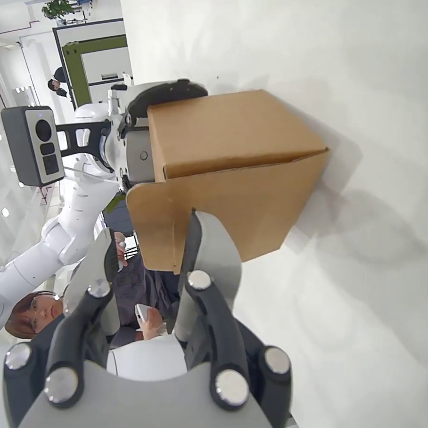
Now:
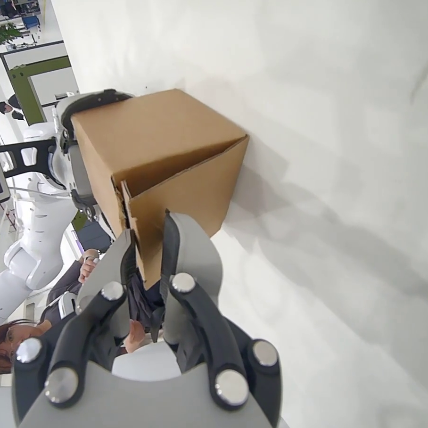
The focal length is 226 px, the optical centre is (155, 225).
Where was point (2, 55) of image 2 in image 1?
[54, 30]
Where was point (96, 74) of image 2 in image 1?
[157, 56]
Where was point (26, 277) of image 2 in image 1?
[59, 251]
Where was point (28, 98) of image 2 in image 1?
[79, 76]
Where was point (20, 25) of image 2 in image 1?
[73, 0]
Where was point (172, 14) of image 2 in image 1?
[267, 5]
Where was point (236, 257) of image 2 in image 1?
[289, 266]
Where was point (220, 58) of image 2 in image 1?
[320, 58]
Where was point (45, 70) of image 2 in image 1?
[98, 48]
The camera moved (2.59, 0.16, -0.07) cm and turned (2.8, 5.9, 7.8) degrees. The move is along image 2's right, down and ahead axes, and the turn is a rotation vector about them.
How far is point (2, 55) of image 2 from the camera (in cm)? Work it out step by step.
Same point in image 1: (54, 30)
Lens distortion: too large to triangulate
Depth ≈ 126.3 cm
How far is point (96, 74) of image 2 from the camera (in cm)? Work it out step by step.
Same point in image 1: (157, 56)
Lens distortion: too large to triangulate
Depth ≈ 35.1 cm
